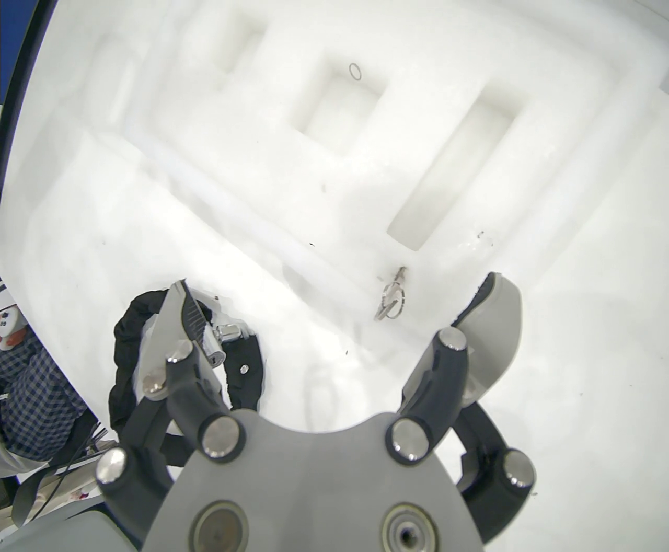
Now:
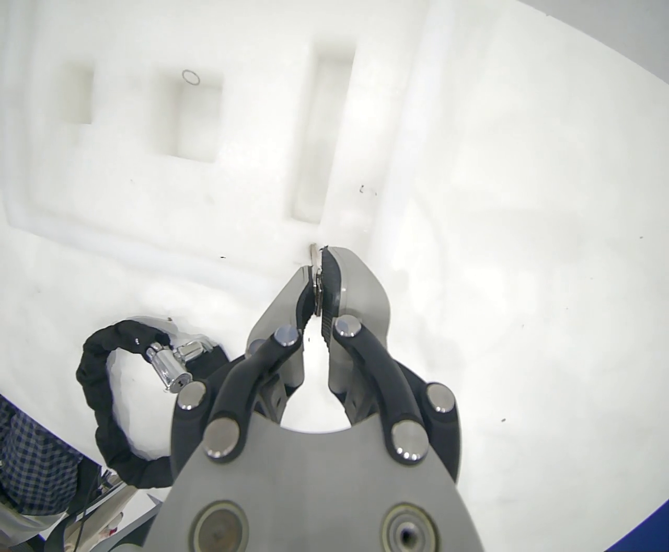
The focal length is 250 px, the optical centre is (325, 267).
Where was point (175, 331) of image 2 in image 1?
[218, 310]
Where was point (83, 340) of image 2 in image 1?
[132, 297]
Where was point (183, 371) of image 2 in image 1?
[218, 349]
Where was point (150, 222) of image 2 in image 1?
[231, 201]
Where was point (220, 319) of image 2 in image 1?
[264, 309]
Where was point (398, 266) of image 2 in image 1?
hidden
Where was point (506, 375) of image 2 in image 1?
[550, 446]
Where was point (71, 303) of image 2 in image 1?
[131, 261]
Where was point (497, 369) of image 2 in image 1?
[541, 437]
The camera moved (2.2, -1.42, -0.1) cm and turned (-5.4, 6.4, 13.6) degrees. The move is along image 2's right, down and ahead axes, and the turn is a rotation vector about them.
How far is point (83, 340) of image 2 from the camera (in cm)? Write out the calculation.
Match in image 1: (132, 297)
Lens distortion: too large to triangulate
Depth ≈ 25.9 cm
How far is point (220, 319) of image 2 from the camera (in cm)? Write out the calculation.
Match in image 1: (264, 309)
Lens distortion: small
Corrected for the turn = (264, 309) rotated by (5.4, -6.4, -13.6) degrees = (244, 303)
Shift in x = 244 - 220 = 24 px
Pixels from centre = 244 - 325 = -81 px
Depth = (focal length * move right - pixels from centre * move ahead) / shift = (250 * 2.2 - (-81) * (-0.1)) / 24 = (550 - 8.1) / 24 = 541.9 / 24 = 22.6 cm
